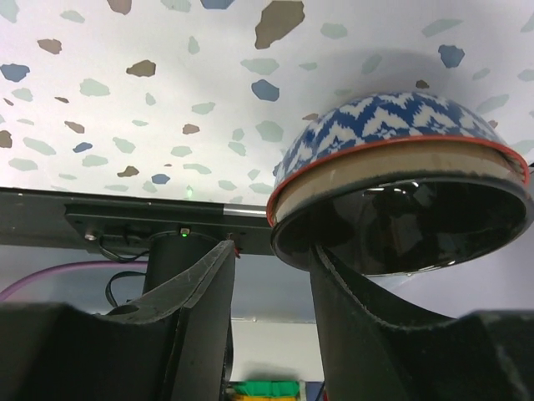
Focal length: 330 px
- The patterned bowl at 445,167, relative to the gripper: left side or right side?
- To grasp the patterned bowl at 445,167, the jaws have to slide right.
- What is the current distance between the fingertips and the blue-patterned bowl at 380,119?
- The gap from the gripper tips to the blue-patterned bowl at 380,119 is around 2.8 inches.
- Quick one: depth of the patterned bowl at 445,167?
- Relative to the camera, the patterned bowl at 445,167 sits at a depth of 4.3 inches.
